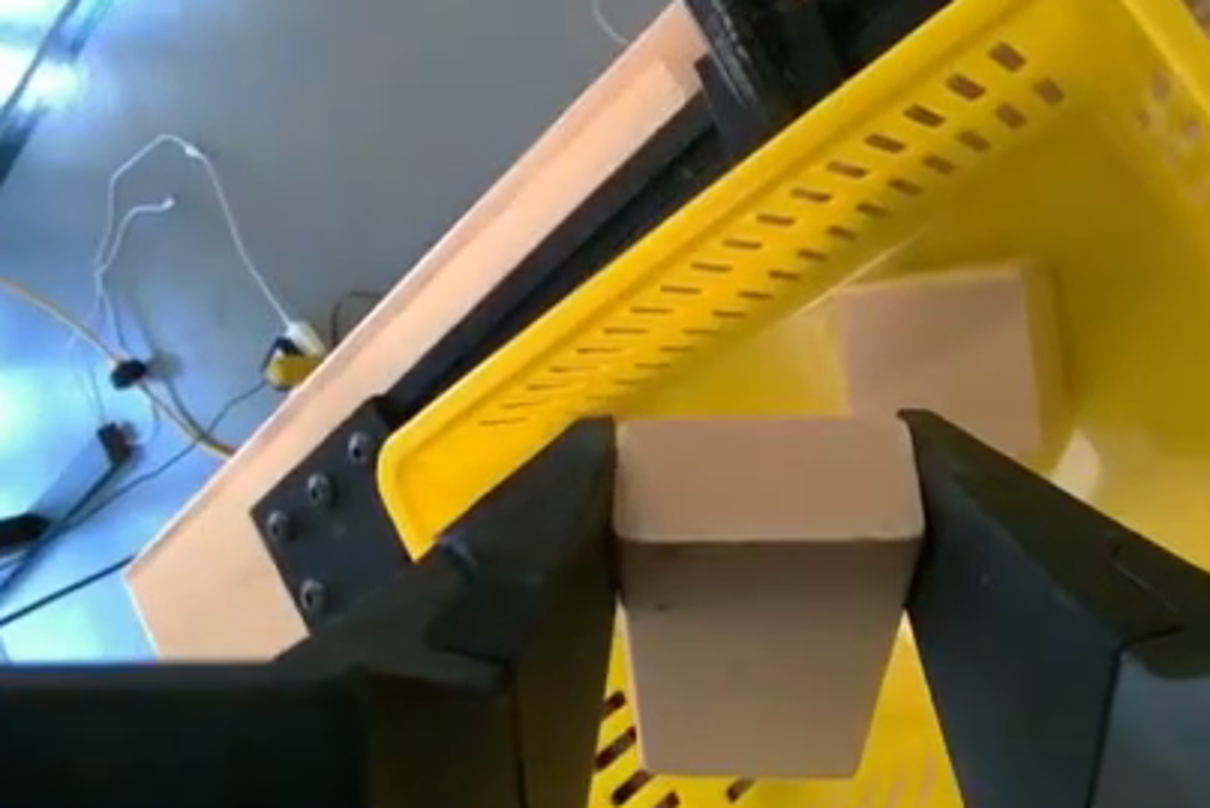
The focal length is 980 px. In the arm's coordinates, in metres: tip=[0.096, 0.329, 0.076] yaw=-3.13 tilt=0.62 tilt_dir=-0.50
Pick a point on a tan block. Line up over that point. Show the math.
Tan block: pixel (758, 590)
Spot straight below the gripper: (757, 467)
Gap right in the image ~ 0.006 m
Gap up in the image ~ -0.009 m
Image right, in the arm's axes = (cos(yaw), sin(yaw)) = (cos(-3.13), sin(-3.13)) = (-1.000, -0.012)
Image up, in the arm's axes = (-sin(yaw), cos(yaw)) = (0.012, -1.000)
Move = gap right * image right + gap up * image up = 0.006 * (-1.000, -0.012) + (-0.009) * (0.012, -1.000) = (-0.006, 0.009) m
Target = tip + move = (0.096, 0.329) + (-0.006, 0.009) = (0.090, 0.338) m
Length of the move = sqrt((-0.006)**2 + 0.009**2) = 0.011 m
Lined up already (within 0.02 m)? 0.011 < 0.02, so yes
